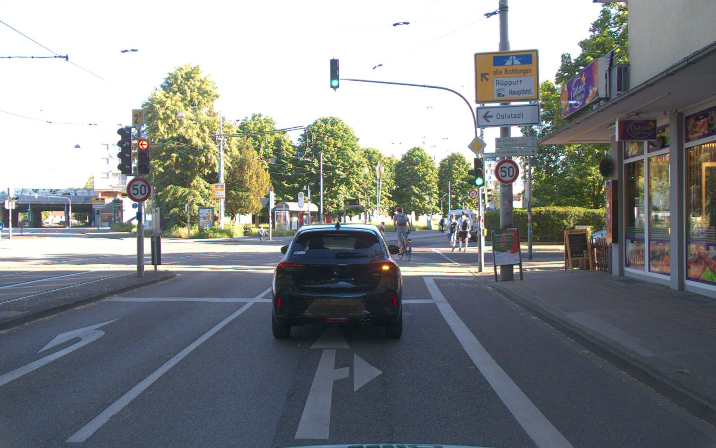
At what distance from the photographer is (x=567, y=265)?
18651 mm

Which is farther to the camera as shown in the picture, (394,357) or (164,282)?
(164,282)

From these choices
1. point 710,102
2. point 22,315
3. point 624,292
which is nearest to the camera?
point 22,315

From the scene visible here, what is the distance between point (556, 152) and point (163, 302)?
30.7m

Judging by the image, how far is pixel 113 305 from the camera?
34.9ft

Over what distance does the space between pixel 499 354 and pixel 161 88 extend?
5687 cm

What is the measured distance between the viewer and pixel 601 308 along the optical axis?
30.7 ft

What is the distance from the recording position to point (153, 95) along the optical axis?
56.1 metres

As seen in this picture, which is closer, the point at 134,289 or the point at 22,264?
the point at 134,289

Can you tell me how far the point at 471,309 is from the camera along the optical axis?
1033 centimetres

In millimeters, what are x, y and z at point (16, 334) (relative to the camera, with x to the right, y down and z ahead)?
(-4612, 1442, 7994)

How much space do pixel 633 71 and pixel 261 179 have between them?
50337mm

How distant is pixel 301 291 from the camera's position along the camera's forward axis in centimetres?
729

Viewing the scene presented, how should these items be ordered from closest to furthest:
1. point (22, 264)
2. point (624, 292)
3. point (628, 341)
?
point (628, 341) → point (624, 292) → point (22, 264)

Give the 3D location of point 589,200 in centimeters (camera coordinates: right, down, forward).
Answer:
(1516, -127, 4039)

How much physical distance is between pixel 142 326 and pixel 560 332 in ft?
19.5

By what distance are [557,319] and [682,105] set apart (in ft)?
15.6

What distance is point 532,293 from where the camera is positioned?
38.2 ft

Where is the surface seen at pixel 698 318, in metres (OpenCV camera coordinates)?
(4.42, 1.24, 7.95)

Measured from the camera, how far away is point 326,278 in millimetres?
7225

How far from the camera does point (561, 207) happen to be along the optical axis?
3413 cm

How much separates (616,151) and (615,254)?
2.35 m

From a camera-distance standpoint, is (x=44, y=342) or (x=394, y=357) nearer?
(x=394, y=357)
